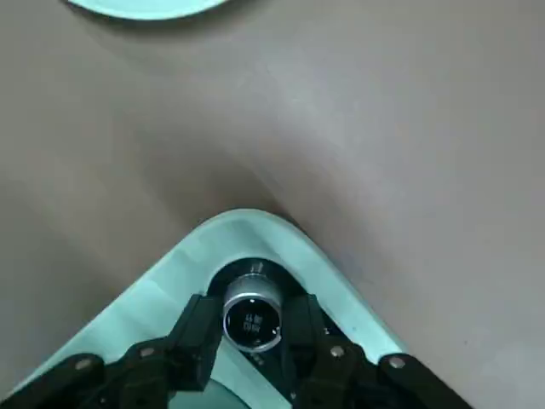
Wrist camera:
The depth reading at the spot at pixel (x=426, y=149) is 8.3 inches.
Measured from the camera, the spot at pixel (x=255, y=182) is 8.6 inches away.
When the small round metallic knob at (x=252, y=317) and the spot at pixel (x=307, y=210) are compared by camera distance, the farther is the spot at pixel (x=307, y=210).
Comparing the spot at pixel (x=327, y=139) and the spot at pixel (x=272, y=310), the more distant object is the spot at pixel (x=327, y=139).
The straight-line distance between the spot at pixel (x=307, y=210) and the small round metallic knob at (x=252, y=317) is 3.5 inches.
